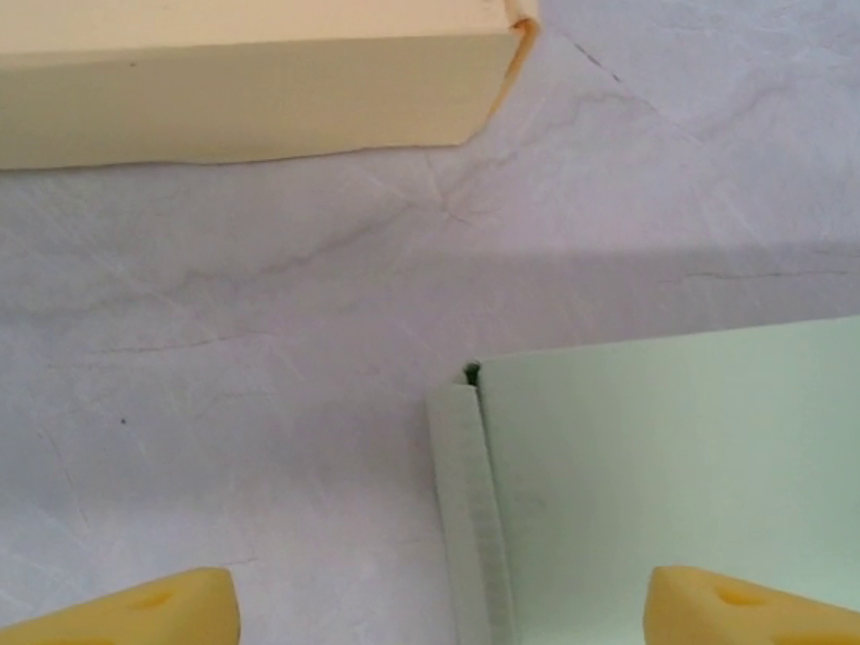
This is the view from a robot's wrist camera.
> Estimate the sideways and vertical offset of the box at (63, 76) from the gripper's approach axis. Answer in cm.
To center the box at (63, 76) on the tool axis, the gripper moves 8 centimetres to the left and 7 centimetres up.
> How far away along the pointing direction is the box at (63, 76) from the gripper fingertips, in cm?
Depth-wise, along the approach, the box at (63, 76) lies in front of the fingers by 7 centimetres.
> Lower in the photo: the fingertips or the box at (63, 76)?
In the photo, the fingertips appear lower than the box at (63, 76).
